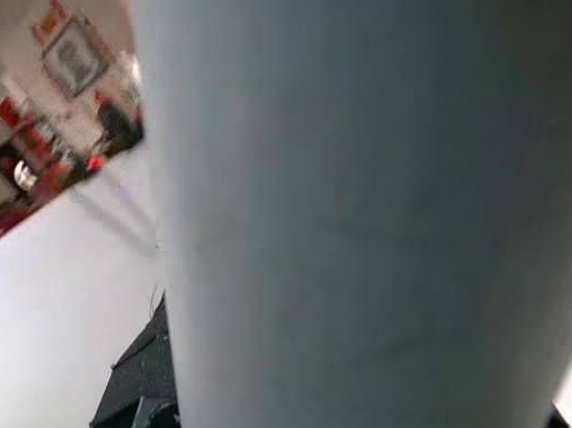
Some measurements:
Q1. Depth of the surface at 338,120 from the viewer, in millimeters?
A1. roughly 42 mm

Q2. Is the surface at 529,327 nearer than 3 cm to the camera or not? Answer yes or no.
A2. no

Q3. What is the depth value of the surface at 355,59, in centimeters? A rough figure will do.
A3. roughly 4 cm

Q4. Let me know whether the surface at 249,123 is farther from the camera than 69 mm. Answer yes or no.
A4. no

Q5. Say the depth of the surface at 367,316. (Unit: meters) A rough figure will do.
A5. roughly 0.05 m

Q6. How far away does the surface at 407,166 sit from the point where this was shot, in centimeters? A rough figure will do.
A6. roughly 4 cm

